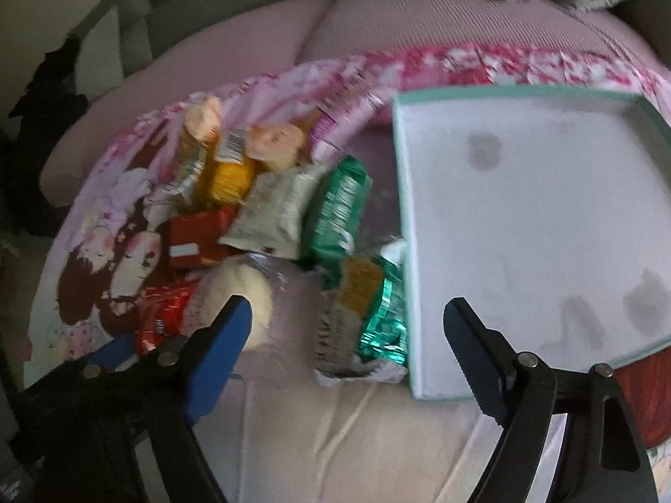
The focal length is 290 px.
<question>Let's figure out how wide the green packet at (335,210) is. Round it.</question>
<answer>3 cm.</answer>
<question>Range to the green packet at (335,210)? Round it.</question>
<answer>18 cm.</answer>
<question>Quick one: depth of the tray at (561,208)? Round it.</question>
<answer>17 cm.</answer>
